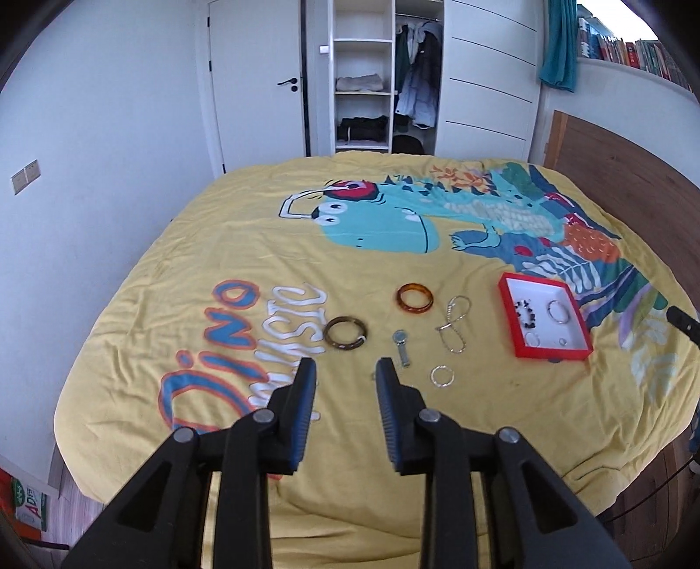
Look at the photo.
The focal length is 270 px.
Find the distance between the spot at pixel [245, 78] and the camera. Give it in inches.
~58 inches
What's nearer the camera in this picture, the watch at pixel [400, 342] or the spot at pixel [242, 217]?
the watch at pixel [400, 342]
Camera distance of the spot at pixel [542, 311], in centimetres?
~50 centimetres
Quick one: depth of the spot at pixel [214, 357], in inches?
~16 inches
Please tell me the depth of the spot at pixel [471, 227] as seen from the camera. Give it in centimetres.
~73 centimetres
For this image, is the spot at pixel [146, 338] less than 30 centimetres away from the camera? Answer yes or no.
no
